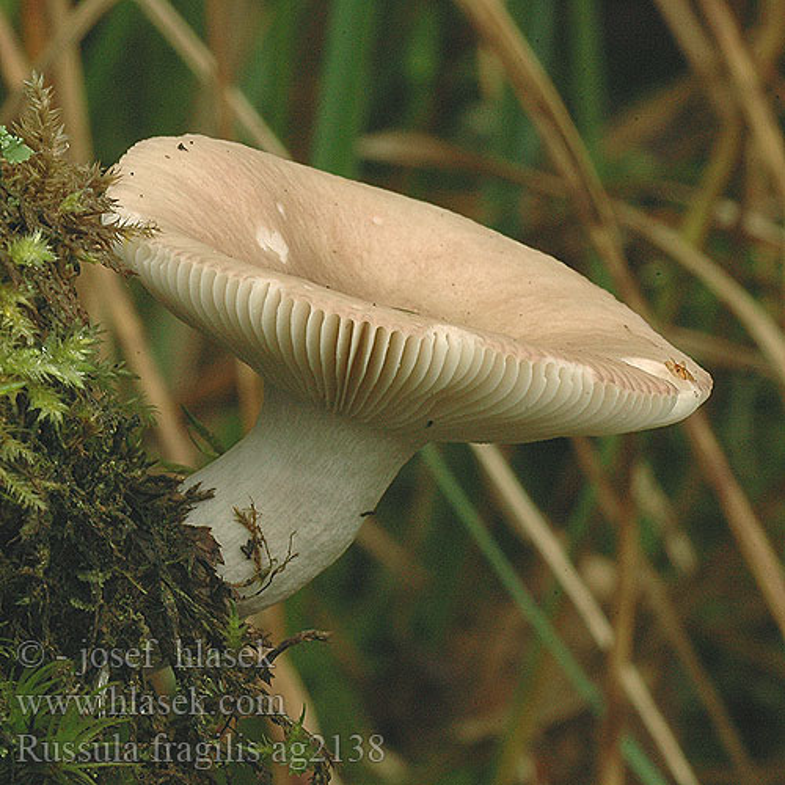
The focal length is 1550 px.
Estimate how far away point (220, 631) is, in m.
0.12
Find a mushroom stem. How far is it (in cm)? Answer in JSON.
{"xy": [292, 495], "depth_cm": 12.5}
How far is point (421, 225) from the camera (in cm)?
14.7
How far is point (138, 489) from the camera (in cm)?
11.6
